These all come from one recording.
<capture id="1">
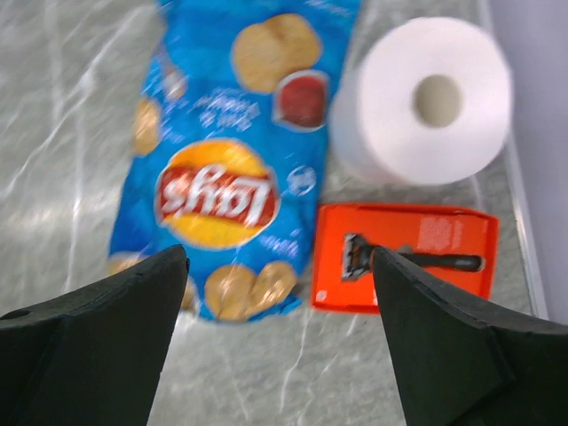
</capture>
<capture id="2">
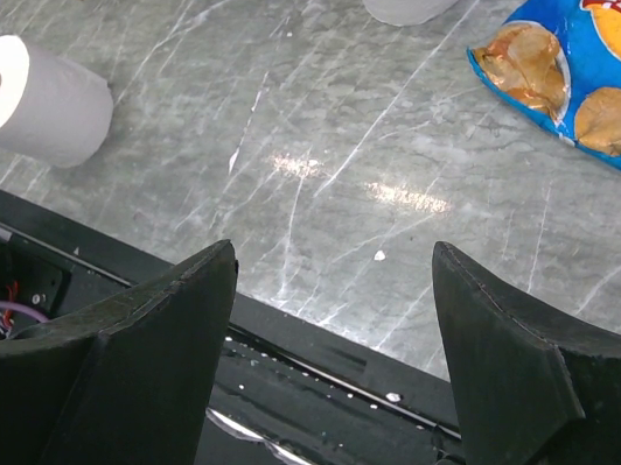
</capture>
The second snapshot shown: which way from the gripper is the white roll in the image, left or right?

left

